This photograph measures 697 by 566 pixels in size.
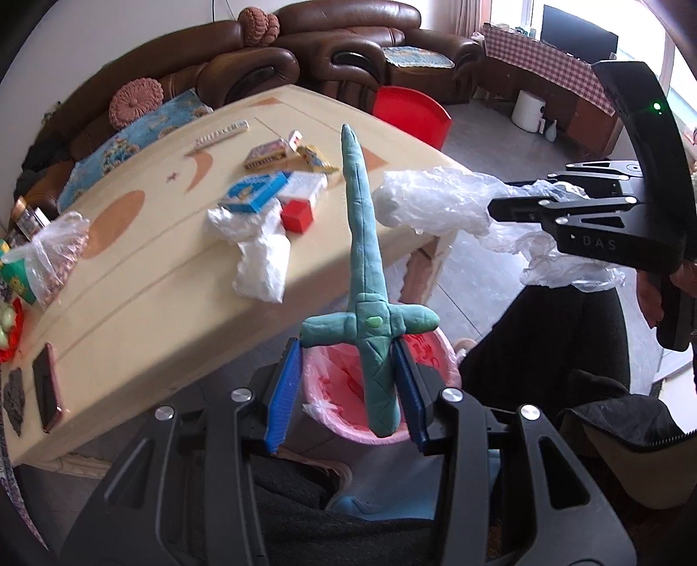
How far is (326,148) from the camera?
458mm

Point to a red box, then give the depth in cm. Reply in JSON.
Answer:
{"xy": [296, 217], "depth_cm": 31.2}

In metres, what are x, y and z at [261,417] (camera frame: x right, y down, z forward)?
(-0.026, 0.041, 0.070)

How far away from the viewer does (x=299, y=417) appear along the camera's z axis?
0.637 metres

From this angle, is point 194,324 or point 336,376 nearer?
point 194,324

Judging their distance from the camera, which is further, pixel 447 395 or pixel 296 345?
pixel 296 345

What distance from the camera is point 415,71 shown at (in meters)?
1.262

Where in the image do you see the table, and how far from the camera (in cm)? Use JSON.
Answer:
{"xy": [143, 279], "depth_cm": 31.1}

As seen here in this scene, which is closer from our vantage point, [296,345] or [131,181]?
[296,345]

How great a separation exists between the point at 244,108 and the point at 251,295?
69.1cm

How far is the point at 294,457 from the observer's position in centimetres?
50.8

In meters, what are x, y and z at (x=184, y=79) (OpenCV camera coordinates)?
(-1.000, -1.224, 1.046)

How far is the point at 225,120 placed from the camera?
2.003ft

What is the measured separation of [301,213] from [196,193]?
0.827 ft

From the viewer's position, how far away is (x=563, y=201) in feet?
0.403

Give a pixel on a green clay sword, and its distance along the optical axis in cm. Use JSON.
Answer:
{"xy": [365, 243], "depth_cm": 13.8}

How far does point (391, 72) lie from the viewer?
1233 millimetres

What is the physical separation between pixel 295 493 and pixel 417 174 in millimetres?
405

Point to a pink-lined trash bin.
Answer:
(335, 392)

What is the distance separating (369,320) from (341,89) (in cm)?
157.5

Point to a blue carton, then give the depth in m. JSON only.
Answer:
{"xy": [255, 191], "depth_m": 0.306}

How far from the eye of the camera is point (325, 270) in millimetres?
315
